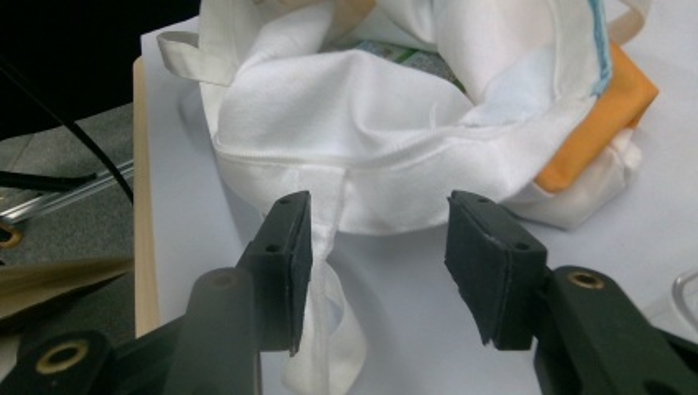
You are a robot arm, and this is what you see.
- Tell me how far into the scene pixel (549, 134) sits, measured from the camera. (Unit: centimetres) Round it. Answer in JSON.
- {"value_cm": 14}
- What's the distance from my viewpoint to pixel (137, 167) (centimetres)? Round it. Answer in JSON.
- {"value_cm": 31}
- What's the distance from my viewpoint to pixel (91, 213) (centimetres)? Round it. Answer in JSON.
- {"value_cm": 120}
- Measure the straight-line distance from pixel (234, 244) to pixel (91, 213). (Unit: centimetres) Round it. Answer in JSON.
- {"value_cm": 124}
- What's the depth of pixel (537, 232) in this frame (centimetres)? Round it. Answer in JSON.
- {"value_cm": 21}
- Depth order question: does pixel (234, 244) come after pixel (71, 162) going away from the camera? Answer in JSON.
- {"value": false}
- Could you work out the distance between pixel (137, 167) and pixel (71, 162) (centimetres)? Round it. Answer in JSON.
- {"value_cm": 138}
